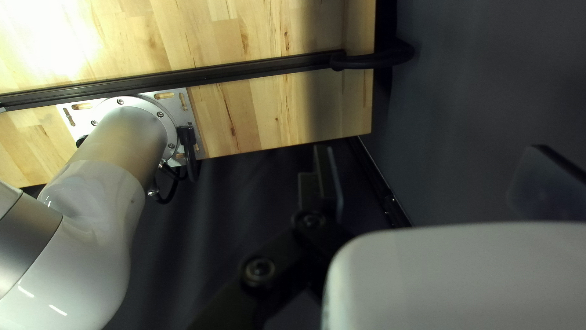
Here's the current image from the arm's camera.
The real-world distance between the point at 389,48 and the point at 251,70 is approximately 20.1 centimetres.
The vector from the point at 137,289 to the point at 356,239 has a length of 65.0 centimetres.
The z-distance from the camera to the point at 137,289 is 61.0 centimetres.
The distance from the camera to the point at 495,196 is 38.7 centimetres.
The point at 356,239 appears at a camera distance of 7.9 centimetres.
From where the picture was taken, the point at 526,264 is about 6.8 centimetres away.
